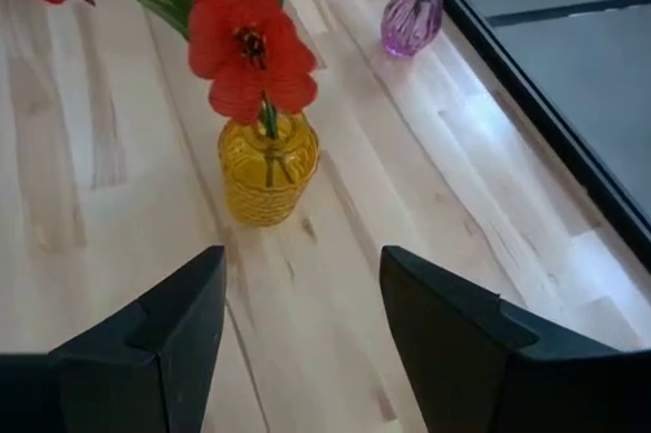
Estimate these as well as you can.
L/R of the yellow vase @ (270, 166) w.r.t. gripper: Left
forward distance from the gripper tips along the gripper's axis to the yellow vase @ (270, 166): 17 cm
